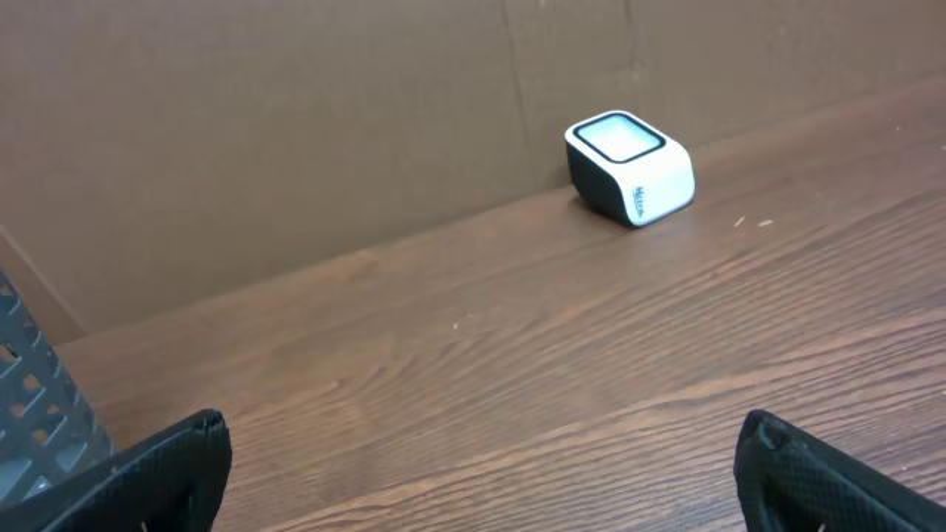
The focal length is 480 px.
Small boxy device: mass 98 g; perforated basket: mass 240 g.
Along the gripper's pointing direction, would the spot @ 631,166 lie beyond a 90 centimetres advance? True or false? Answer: false
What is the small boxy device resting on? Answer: It is resting on a wooden surface.
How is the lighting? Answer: Soft and even, fairly dim
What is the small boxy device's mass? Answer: The small boxy device's mass is 98 g.
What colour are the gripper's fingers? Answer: Black
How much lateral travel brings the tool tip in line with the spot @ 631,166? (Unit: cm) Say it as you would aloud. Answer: right by fifteen centimetres
